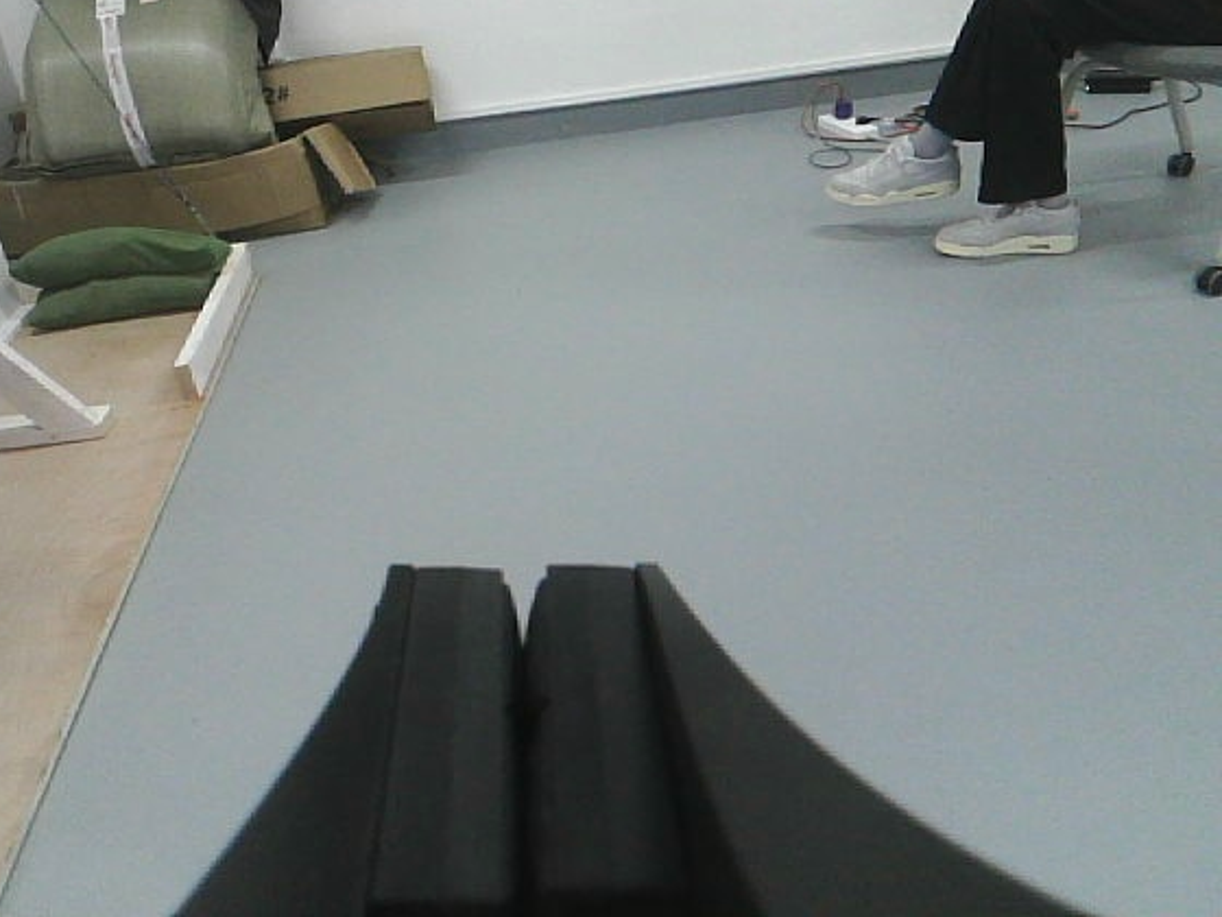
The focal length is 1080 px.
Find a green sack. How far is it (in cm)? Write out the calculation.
Location: (70, 260)
Endpoints: (11, 265), (226, 243)
Size in the image = sqrt((226 - 11)^2 + (265 - 243)^2) = 216 px
Real size: about 47.5 cm
Depth = focal length * real size / size in the image = 1080 * 47.5 / 216 = 237.5 cm
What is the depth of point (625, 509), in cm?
165.1
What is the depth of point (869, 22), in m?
3.324
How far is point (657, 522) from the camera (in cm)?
161.4
